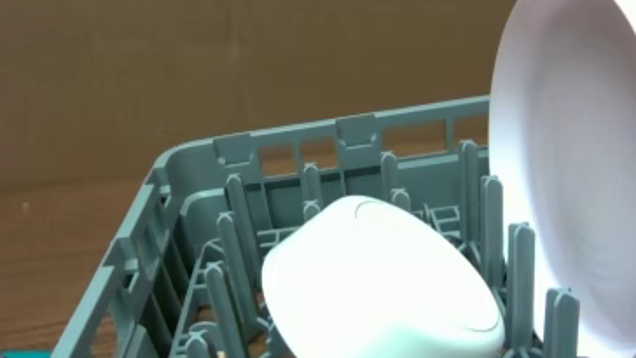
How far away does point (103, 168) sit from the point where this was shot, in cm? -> 65.9
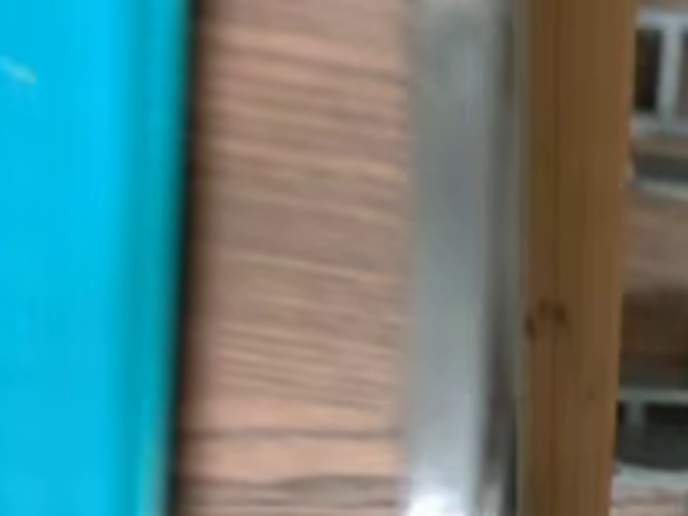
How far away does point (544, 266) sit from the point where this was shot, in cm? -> 7.3
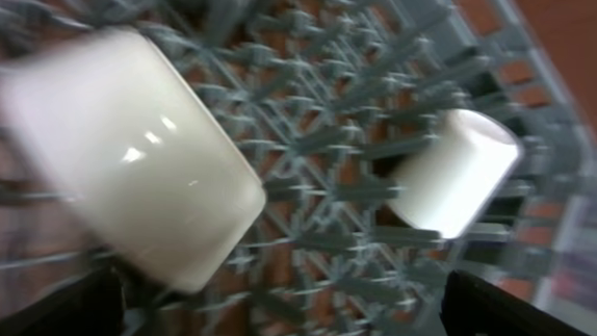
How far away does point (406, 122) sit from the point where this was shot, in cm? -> 32.3
